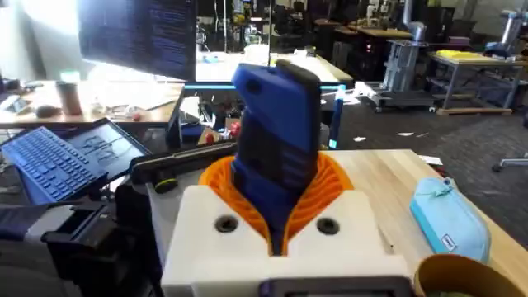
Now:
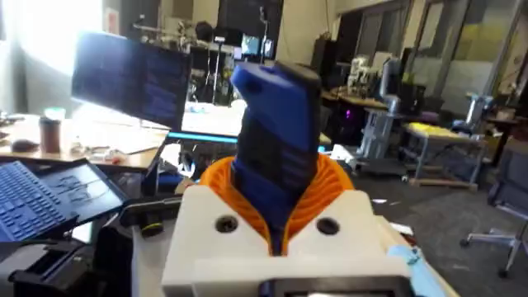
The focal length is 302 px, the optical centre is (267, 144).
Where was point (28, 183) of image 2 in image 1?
[56, 146]
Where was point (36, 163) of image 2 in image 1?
[61, 127]
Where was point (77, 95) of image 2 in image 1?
[87, 56]
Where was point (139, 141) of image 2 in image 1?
[156, 96]
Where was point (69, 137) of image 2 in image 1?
[88, 99]
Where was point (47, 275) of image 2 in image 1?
[76, 233]
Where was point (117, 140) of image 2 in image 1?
[134, 98]
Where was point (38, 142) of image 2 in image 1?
[59, 106]
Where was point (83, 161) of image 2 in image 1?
[104, 121]
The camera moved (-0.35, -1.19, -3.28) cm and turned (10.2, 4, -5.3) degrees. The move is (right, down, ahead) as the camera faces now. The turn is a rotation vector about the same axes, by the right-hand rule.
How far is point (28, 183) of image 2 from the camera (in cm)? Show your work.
Match in image 1: (56, 146)
Lens distortion: small
Corrected for the turn = (56, 146) rotated by (-10.2, -4, 5.3) degrees = (18, 180)
Shift in x = 18 - 28 = -10 px
Pixels from centre = 18 - 267 = -249 px
Depth = (focal length * move right - pixels from centre * move ahead) / shift = (302 * (-0.35) - (-249) * (-3.28)) / (-10) = (-105.7 - 816.72) / (-10) = -922.42 / (-10) = 92.2 cm
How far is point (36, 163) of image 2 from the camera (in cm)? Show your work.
Match in image 1: (61, 127)
Lens distortion: small
Corrected for the turn = (61, 127) rotated by (-10.2, -4, 5.3) degrees = (29, 160)
Shift in x = 29 - 36 = -7 px, too small to triangulate
Depth ~ 143.6 cm
